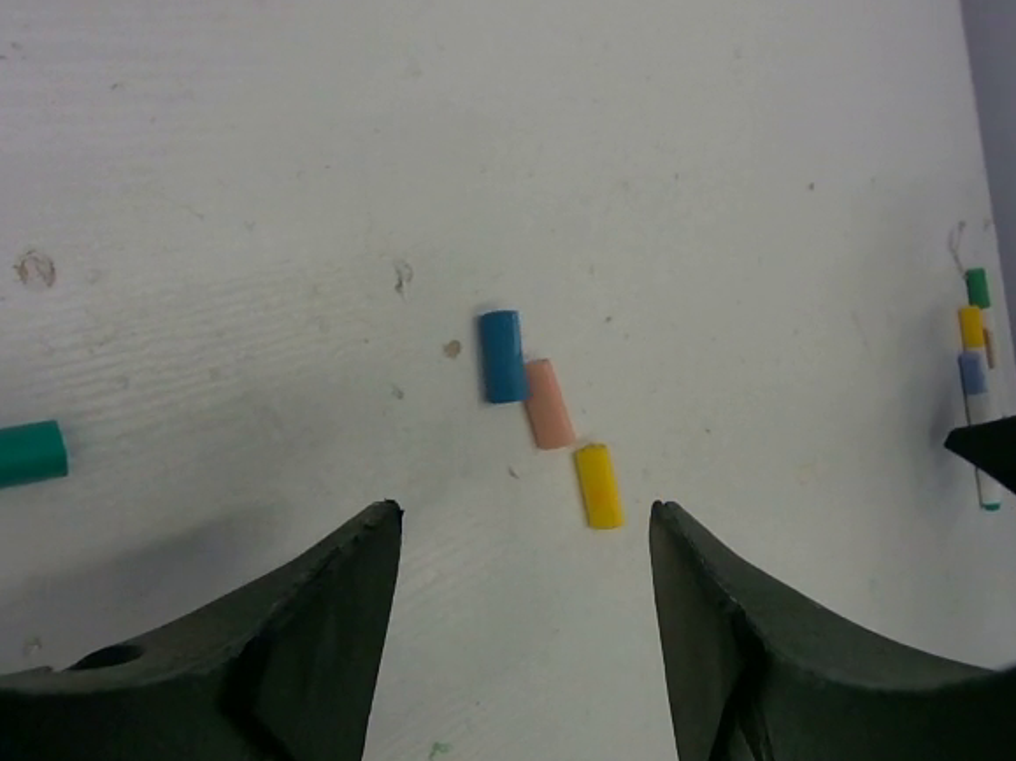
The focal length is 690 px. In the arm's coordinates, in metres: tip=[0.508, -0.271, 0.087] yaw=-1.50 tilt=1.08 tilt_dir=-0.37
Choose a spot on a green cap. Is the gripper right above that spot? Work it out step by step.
Green cap: at (32, 449)
Where the gripper would land: (390, 495)
Gap right in the picture ≈ -0.086 m
Gap up in the picture ≈ 0.012 m
Picture right, in the arm's axes = (cos(yaw), sin(yaw)) = (cos(-1.50), sin(-1.50)) = (0.071, -0.997)
Picture up, in the arm's axes = (-sin(yaw), cos(yaw)) = (0.997, 0.071)
Move = gap right × picture right + gap up × picture up = -0.086 × (0.071, -0.997) + 0.012 × (0.997, 0.071) = (0.006, 0.087) m
New position = tip + move = (0.508, -0.271) + (0.006, 0.087) = (0.514, -0.184) m
Distance to move = √(0.006² + 0.087²) = 0.087 m
Lined up (within 0.02 m)? 0.087 ≥ 0.02, so no
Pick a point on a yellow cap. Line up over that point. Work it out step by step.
Yellow cap: at (593, 463)
Where the gripper would land: (390, 495)
Gap right in the picture ≈ 0.077 m
Gap up in the picture ≈ 0.009 m
Picture right, in the arm's axes = (cos(yaw), sin(yaw)) = (cos(-1.50), sin(-1.50)) = (0.071, -0.997)
Picture up, in the arm's axes = (-sin(yaw), cos(yaw)) = (0.997, 0.071)
Move = gap right × picture right + gap up × picture up = 0.077 × (0.071, -0.997) + 0.009 × (0.997, 0.071) = (0.014, -0.076) m
New position = tip + move = (0.508, -0.271) + (0.014, -0.076) = (0.522, -0.347) m
Distance to move = √(0.014² + (-0.076)²) = 0.077 m
Lined up already (within 0.02 m)? 0.077 ≥ 0.02, so no
